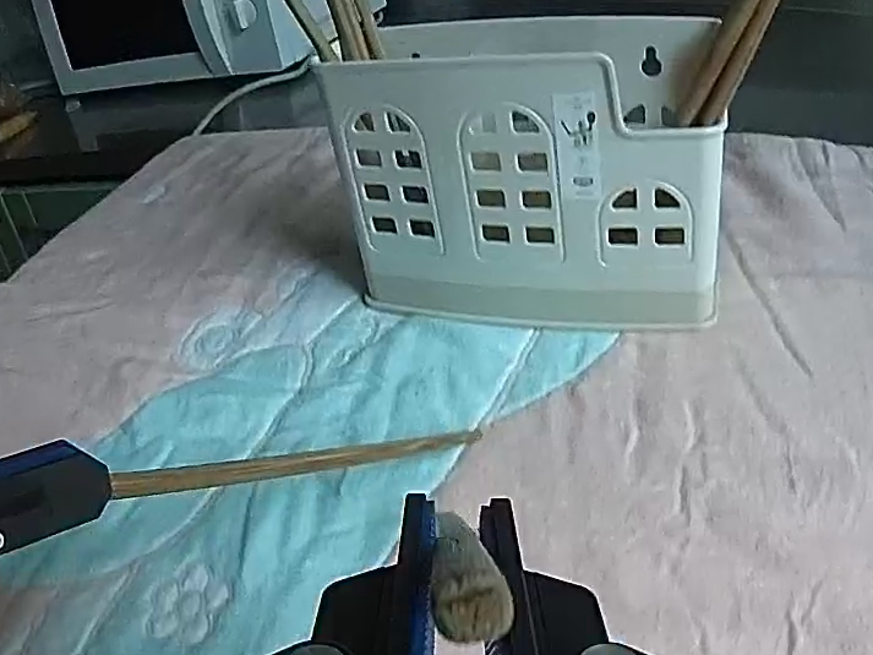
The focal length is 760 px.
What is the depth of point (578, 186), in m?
0.338
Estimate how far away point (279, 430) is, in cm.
35.5
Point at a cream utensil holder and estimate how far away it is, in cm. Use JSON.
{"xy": [530, 185], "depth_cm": 34.5}
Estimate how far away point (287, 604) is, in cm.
27.6
